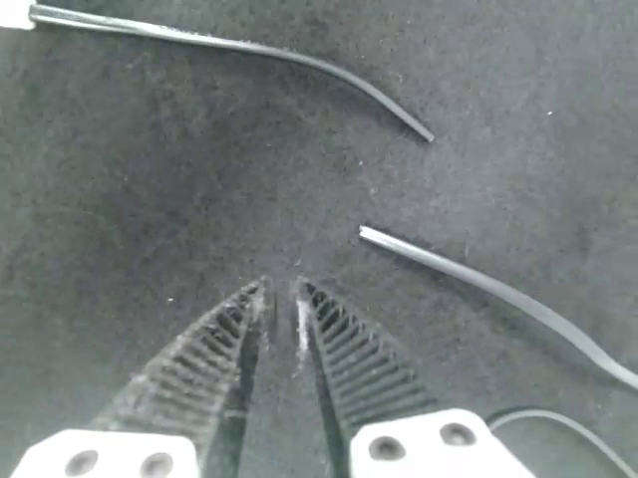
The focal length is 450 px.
Please give distance of the spot at pixel (114, 111) from the black cloth seen at (151, 179). Roughly is fine. Answer in a sentence.
I get 23 mm.
Please give distance of the spot at pixel (131, 442) from the spot at pixel (178, 263). Roughly is fine. Answer in a sentence.
I get 77 mm.
Please give distance of the spot at pixel (541, 412) from the spot at pixel (276, 161). Roughly is fine. Answer in a sentence.
I get 124 mm.
Please give distance of the spot at pixel (182, 128) from the spot at pixel (339, 378). Roughly is fine. Answer in a sentence.
I get 91 mm.
Work out how far the black cloth seen at (151, 179) is from the camera's viewpoint. Roughly is fine. Tell me briefly.
Around 140 mm.
Compute the depth of the spot at pixel (131, 442) in camera coordinates. Roughly is fine. Tell me briefly.
Maybe 73 mm.
